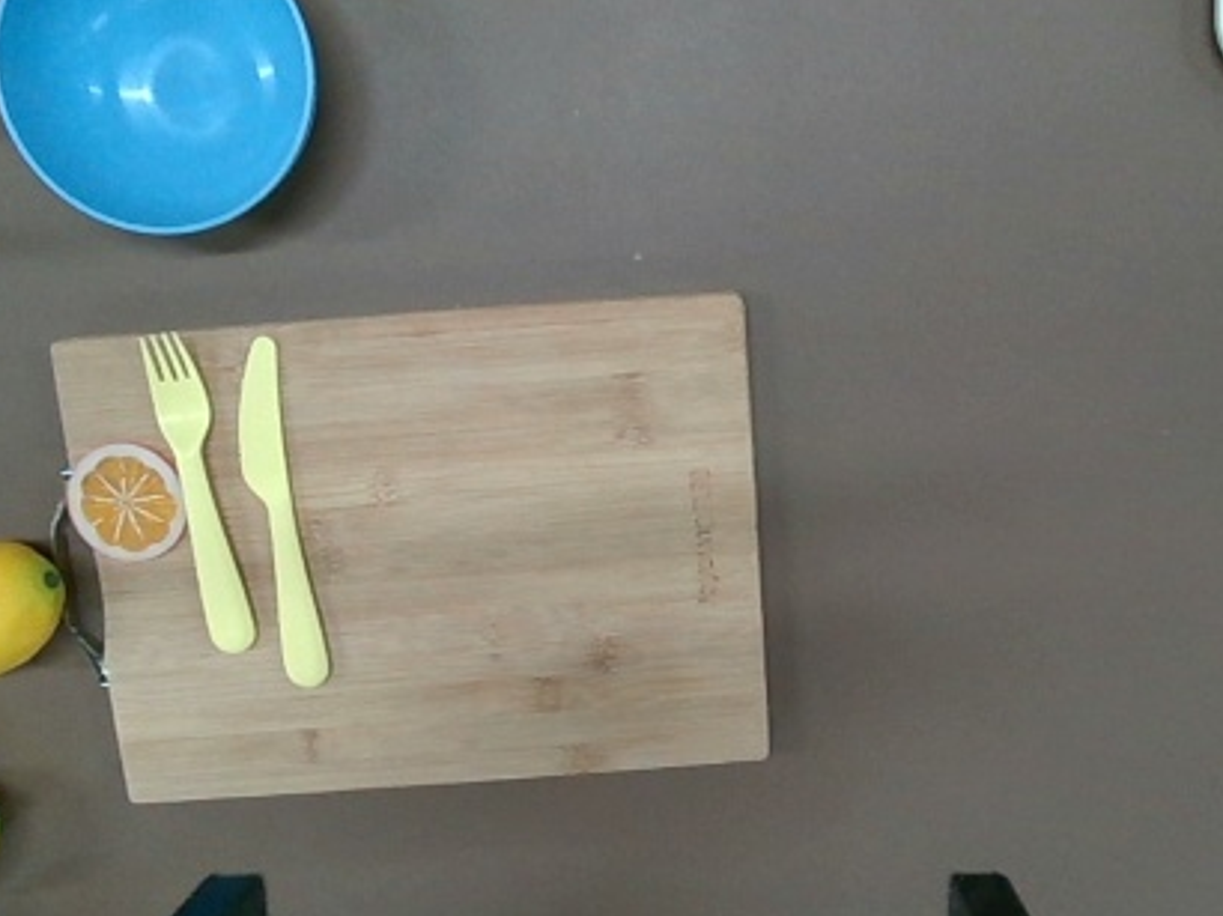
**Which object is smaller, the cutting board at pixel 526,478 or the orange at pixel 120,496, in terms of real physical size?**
orange

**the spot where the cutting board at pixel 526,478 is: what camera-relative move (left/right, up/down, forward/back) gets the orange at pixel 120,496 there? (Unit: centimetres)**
19.5 to the right, 0.9 up and 0.7 forward

